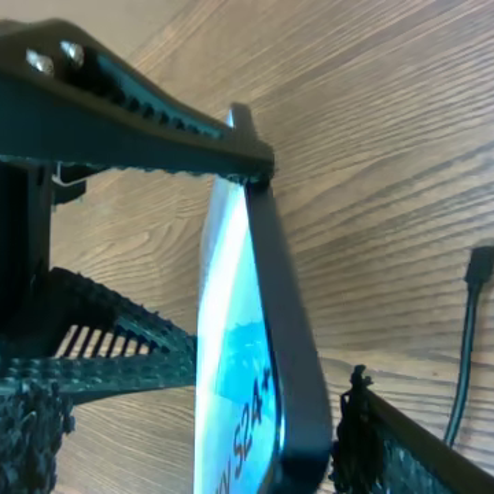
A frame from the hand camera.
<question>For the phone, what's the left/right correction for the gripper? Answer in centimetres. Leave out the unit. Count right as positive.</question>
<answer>+1</answer>
